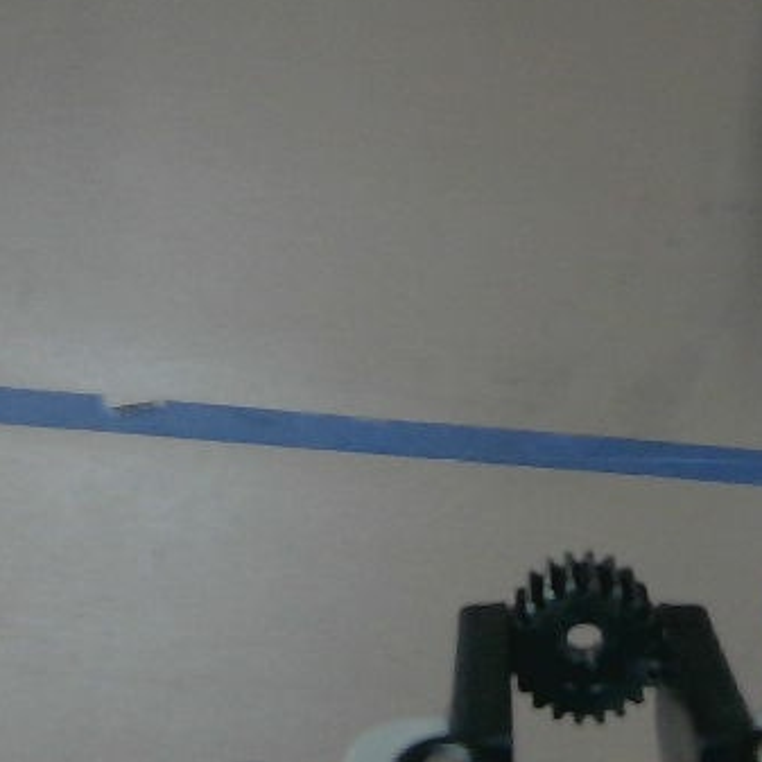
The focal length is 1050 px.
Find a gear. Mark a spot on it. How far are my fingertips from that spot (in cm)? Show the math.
Where the fingertips would meet: pixel (581, 670), depth ≈ 16.0 cm
Gear: pixel (568, 598), depth ≈ 14.5 cm
Forward = object depth - fingertip depth = 14.5 - 16.0 = -1.5 cm
Right of the fingertips ≈ -0.3 cm
Down from the fingertips ≈ -1.5 cm
Distance = √(forward² + right² + down²) = √((-1.5)² + (-0.3)² + (-1.5)²) = 2.1 cm
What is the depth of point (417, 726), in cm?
12.8
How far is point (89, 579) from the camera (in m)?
0.286
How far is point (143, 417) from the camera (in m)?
0.279
